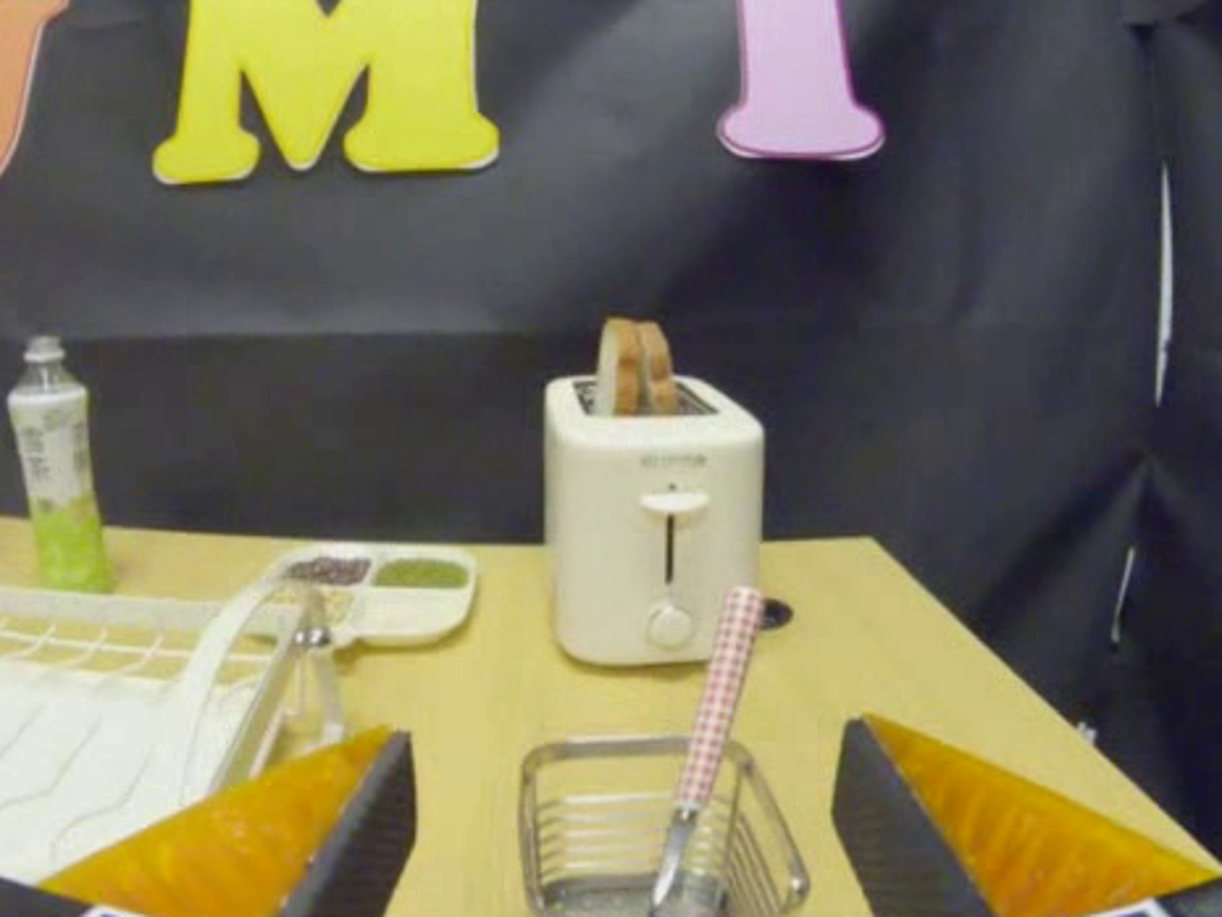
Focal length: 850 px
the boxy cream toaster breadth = 12.5 cm
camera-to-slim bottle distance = 49.8 cm
